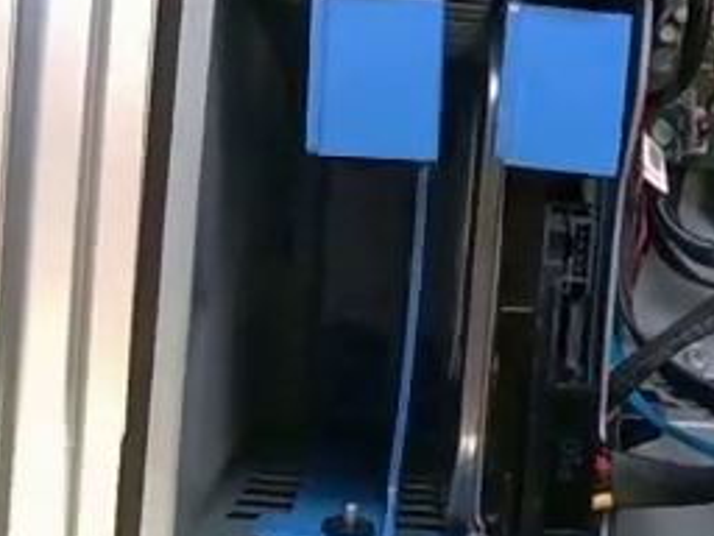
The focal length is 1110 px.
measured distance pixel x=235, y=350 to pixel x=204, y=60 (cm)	10
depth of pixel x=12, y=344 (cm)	34
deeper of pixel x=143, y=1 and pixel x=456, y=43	pixel x=143, y=1
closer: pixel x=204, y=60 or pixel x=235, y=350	pixel x=204, y=60
